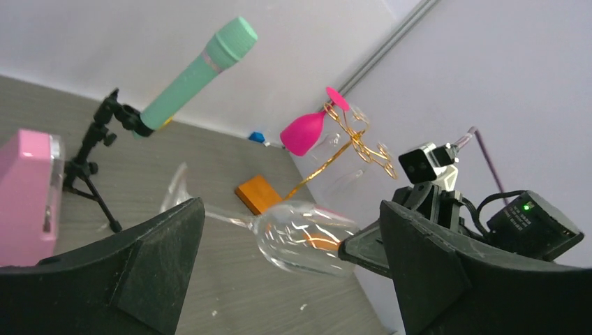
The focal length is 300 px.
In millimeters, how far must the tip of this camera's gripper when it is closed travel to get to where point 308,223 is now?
137

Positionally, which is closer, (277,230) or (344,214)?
(277,230)

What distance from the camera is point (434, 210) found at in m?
0.298

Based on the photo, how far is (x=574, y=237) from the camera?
0.894ft

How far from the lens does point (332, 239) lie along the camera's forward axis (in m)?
0.281

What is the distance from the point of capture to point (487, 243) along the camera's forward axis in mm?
310

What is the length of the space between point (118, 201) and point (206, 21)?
42.8cm

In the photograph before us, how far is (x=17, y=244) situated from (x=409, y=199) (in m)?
0.462

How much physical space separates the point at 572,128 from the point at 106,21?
1.018m

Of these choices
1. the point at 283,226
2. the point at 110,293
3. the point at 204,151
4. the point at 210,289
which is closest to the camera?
the point at 110,293

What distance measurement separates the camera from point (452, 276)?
80 millimetres

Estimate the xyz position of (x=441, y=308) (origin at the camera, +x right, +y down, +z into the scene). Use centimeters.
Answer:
(4.2, 4.1, 8.7)

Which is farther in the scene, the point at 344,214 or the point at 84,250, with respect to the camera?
the point at 344,214

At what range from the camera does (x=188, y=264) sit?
128 millimetres

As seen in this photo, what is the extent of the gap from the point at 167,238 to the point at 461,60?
3.116 ft

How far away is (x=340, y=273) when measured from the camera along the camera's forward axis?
29.1 centimetres

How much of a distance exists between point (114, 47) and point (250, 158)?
46.2 centimetres

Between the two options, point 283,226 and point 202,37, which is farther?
point 202,37

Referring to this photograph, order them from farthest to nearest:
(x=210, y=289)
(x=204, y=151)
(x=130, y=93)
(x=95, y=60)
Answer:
1. (x=204, y=151)
2. (x=130, y=93)
3. (x=95, y=60)
4. (x=210, y=289)

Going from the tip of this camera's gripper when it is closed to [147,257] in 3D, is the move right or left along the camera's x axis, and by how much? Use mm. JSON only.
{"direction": "left", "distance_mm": 43}

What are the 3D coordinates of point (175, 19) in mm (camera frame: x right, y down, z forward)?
(-257, -317, 638)

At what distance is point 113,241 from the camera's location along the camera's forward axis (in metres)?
0.090

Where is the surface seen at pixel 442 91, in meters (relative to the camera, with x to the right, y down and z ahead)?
(0.423, -0.221, 0.863)

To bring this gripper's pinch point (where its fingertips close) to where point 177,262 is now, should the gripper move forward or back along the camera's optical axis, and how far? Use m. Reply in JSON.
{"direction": "back", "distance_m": 0.033}

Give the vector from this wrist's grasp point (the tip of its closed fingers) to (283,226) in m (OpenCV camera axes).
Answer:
(-0.008, 0.035, 0.129)

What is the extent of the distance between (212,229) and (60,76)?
0.450 m

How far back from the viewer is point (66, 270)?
0.202ft
